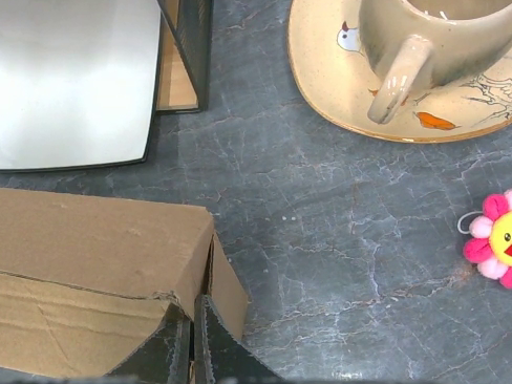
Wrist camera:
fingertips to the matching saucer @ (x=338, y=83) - 26.2 centimeters
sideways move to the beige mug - right by 13.9 centimeters
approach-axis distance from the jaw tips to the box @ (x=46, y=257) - 1.2 centimeters
